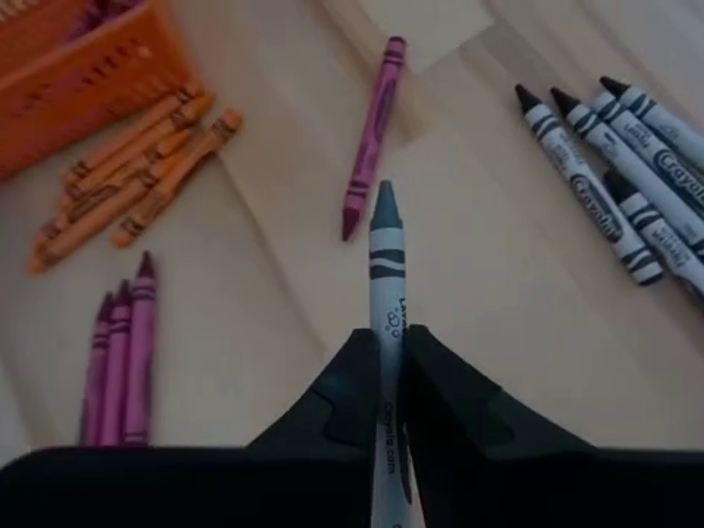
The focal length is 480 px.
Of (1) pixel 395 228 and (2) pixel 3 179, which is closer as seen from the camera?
(1) pixel 395 228

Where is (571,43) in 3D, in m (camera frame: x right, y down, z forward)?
(0.090, -0.091, 0.199)

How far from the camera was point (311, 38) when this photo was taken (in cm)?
22.4

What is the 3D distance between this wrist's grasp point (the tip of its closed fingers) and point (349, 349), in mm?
19

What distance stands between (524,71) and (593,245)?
0.078 meters

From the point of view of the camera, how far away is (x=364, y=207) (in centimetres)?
19.9

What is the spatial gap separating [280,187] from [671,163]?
15.0 cm

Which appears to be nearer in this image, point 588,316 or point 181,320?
point 588,316

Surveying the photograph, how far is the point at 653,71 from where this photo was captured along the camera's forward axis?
190mm

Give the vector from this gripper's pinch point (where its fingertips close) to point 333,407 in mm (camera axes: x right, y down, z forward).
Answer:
(-10, 2, -41)

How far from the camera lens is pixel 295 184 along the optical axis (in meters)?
0.209

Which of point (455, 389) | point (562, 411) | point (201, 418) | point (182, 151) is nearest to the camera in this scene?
point (455, 389)

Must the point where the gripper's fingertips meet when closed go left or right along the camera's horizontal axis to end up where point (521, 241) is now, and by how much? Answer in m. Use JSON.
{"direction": "right", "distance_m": 0.057}

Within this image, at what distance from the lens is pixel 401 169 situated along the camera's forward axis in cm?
20.1

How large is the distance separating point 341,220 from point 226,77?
0.095 metres

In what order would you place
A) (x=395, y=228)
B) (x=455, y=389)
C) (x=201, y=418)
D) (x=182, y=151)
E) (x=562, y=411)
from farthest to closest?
(x=182, y=151)
(x=201, y=418)
(x=562, y=411)
(x=395, y=228)
(x=455, y=389)

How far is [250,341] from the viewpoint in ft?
0.646

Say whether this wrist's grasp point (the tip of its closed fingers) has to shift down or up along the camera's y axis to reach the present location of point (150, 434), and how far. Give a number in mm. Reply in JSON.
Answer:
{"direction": "down", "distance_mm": 52}

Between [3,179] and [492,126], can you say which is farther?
[3,179]

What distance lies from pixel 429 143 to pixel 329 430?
161mm

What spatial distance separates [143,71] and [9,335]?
13.8cm

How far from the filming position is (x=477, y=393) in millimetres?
74

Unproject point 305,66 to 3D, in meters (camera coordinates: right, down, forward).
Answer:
(-0.021, -0.091, 0.221)

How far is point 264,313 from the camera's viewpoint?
0.198m

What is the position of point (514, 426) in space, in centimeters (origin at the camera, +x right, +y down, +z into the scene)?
(2.2, 2.2, 6.4)

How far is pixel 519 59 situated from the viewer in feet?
0.661

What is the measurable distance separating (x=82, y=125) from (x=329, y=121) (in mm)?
120
